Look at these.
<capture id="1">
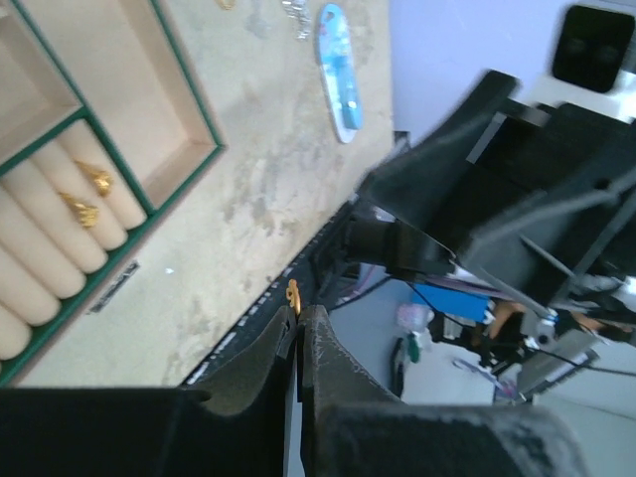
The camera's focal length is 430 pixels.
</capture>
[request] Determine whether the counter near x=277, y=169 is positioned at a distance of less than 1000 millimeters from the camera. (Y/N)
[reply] Y
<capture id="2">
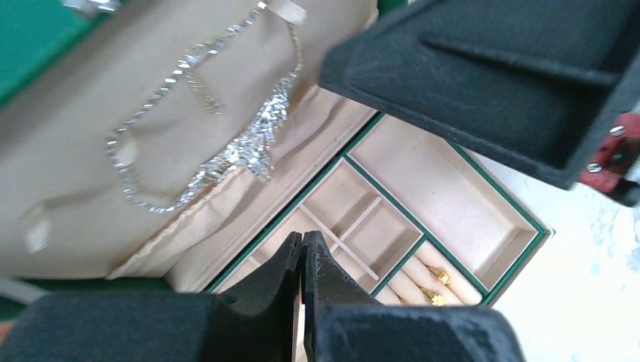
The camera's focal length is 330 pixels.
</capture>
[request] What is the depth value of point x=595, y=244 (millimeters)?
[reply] 312 millimeters
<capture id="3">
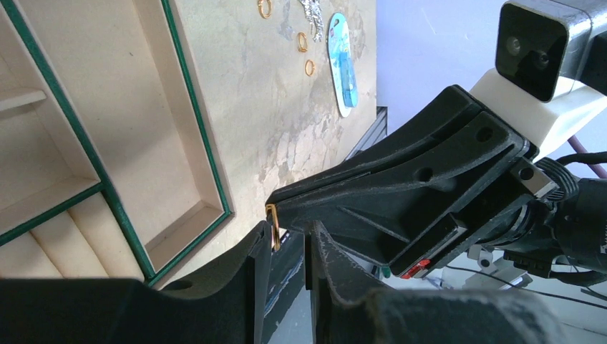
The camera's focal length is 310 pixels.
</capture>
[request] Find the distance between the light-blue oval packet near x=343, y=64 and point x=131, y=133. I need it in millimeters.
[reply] 395 millimeters
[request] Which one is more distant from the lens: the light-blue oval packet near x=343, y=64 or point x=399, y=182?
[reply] the light-blue oval packet near x=343, y=64
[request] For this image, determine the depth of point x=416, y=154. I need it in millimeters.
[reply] 164 millimeters
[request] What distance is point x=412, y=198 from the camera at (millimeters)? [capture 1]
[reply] 226 millimeters
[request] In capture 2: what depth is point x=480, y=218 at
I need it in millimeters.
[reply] 263 millimeters
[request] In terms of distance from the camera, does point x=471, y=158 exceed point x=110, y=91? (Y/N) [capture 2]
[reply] Y
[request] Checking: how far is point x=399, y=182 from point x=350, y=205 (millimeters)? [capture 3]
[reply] 28 millimeters
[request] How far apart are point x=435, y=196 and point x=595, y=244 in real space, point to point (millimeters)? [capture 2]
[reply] 188 millimeters
